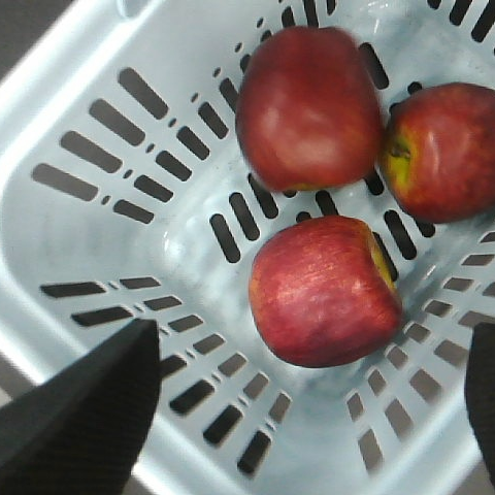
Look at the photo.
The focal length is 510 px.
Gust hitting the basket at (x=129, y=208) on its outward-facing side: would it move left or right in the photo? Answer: Right.
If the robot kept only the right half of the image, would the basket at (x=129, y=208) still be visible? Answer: No.
